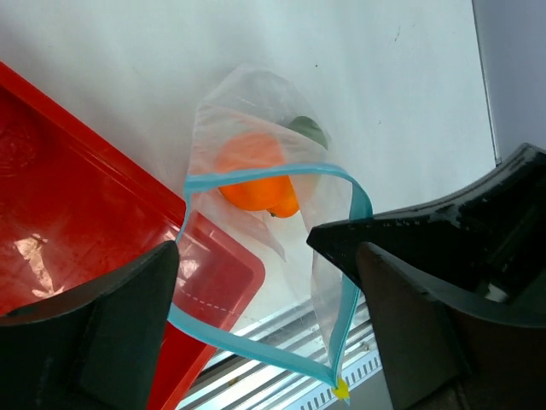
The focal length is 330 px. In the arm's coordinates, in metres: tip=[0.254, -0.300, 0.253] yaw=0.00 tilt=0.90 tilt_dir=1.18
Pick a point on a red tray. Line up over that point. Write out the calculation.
Red tray: pixel (82, 211)
Spot straight below the gripper: (178, 213)
Offset right in the picture ≈ -0.092 m
Offset up in the picture ≈ 0.004 m
Picture right, in the arm's axes = (cos(yaw), sin(yaw)) = (cos(0.00), sin(0.00)) = (1.000, 0.000)
Picture up, in the arm's axes = (-sin(yaw), cos(yaw)) = (0.000, 1.000)
Move = offset right · picture right + offset up · picture up = -0.092 · (1.000, 0.000) + 0.004 · (0.000, 1.000) = (-0.092, 0.004) m
New position = tip + move = (0.254, -0.300) + (-0.092, 0.004) = (0.162, -0.296) m
Length of the move = √((-0.092)² + 0.004²) = 0.092 m
Lined up already (within 0.02 m)? 0.092 ≥ 0.02, so no
